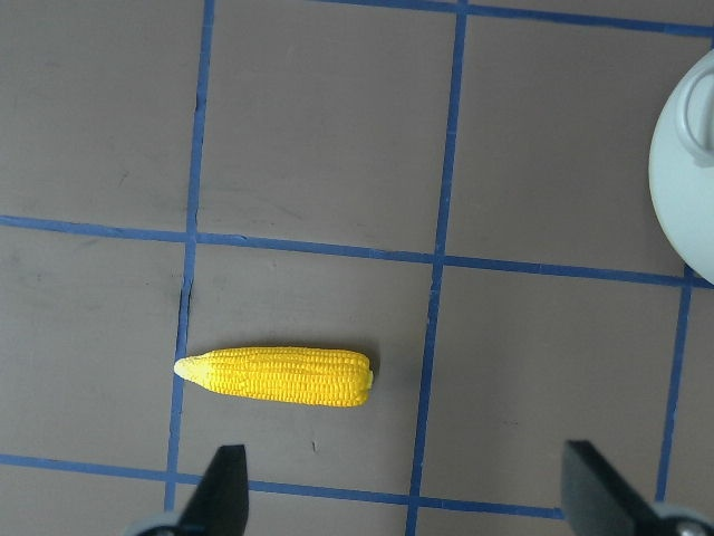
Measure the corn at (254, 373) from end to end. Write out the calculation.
Actual size ≈ 18.5 cm
Endpoints: (174, 369), (371, 379)
Apparent size = √((371 − 174)² + (379 − 369)²) = 197 px
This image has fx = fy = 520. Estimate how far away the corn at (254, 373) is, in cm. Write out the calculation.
Depth = focal length × actual size ÷ apparent size = 520 × 18.5 ÷ 197 = 48.8 cm
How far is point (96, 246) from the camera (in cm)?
50.1
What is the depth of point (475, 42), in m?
0.488
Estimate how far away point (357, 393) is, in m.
0.459
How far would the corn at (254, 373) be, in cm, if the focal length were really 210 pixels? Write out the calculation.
Depth = focal length × actual size ÷ apparent size = 210 × 18.5 ÷ 197 = 19.7 cm
